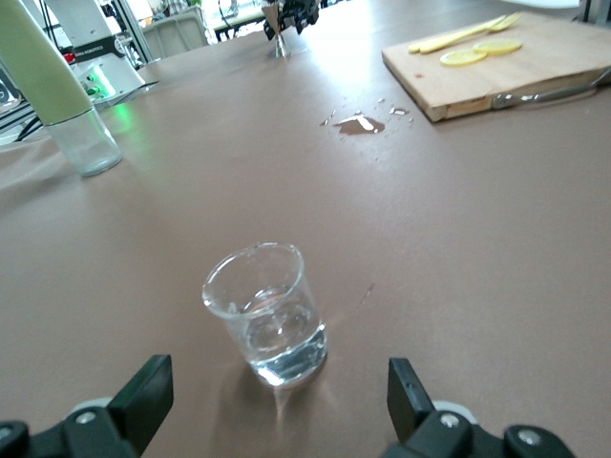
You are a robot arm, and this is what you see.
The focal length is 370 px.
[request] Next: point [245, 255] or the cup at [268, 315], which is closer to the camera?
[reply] cup at [268, 315]
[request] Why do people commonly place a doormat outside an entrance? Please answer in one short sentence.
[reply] A doormat allows people to wipe dirt and moisture from their shoes before entering.
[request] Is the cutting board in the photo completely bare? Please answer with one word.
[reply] No
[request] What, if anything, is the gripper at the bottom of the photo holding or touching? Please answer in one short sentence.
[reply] The gripper is not holding or touching anything.
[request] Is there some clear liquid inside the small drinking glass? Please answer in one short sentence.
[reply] Yes, the glass contains some clear liquid.
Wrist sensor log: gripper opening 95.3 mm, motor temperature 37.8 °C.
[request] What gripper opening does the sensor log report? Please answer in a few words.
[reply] 95.3 mm
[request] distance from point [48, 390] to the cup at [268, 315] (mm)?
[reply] 169
